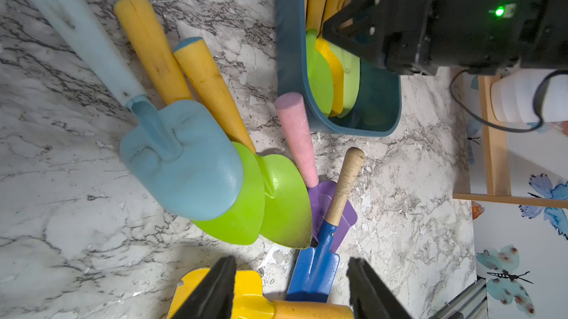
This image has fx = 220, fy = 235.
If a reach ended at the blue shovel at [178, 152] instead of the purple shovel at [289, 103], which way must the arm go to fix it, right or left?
right
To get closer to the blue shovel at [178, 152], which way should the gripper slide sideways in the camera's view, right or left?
left
